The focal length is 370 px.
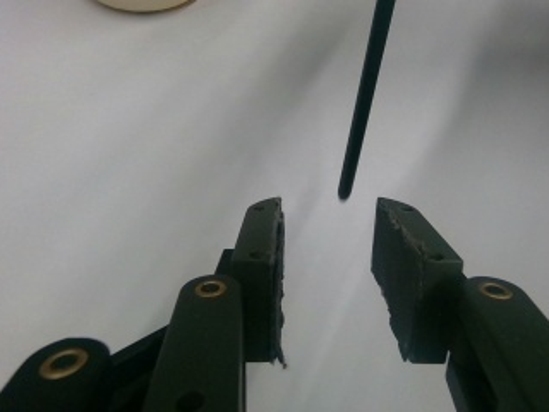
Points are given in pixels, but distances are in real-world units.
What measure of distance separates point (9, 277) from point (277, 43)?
0.692ft

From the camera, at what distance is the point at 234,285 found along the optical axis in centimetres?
7.4

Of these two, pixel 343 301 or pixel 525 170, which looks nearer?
pixel 343 301

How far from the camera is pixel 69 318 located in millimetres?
176

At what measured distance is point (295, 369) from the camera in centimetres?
16.5

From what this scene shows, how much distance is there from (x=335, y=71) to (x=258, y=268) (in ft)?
0.681

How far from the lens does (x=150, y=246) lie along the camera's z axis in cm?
19.3

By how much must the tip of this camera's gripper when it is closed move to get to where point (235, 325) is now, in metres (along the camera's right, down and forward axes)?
(-0.023, 0.012, -0.050)

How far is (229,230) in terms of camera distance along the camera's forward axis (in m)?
0.196

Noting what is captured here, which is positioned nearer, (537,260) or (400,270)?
(400,270)

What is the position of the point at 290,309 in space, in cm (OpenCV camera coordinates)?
(0.8, 4.9, 17.7)

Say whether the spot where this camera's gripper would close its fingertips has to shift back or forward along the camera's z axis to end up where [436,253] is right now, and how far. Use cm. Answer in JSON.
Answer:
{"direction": "back", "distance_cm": 3.8}

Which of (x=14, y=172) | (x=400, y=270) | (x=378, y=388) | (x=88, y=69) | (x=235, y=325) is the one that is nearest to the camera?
(x=235, y=325)

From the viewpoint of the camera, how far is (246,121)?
23.0 cm

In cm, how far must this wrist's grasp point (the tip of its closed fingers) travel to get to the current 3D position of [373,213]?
9.6

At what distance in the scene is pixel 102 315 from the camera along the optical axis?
0.177m

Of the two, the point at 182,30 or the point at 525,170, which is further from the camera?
the point at 182,30

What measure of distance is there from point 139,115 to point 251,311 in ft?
0.617

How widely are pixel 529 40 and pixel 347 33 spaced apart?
5.48 inches

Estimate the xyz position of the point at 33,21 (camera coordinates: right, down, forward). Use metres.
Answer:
(-0.168, -0.129, 0.270)

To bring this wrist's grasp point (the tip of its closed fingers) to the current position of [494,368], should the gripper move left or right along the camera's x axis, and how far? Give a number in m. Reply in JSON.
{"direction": "right", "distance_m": 0.017}

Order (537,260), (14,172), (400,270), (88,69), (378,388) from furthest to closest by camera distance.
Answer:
(88,69)
(14,172)
(537,260)
(378,388)
(400,270)

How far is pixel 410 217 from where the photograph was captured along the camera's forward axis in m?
0.092

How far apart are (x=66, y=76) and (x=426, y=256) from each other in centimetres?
25.6

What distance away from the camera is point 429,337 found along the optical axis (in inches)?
3.00

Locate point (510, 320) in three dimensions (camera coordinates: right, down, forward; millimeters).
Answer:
(40, 19, 61)

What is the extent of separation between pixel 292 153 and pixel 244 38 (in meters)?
0.103
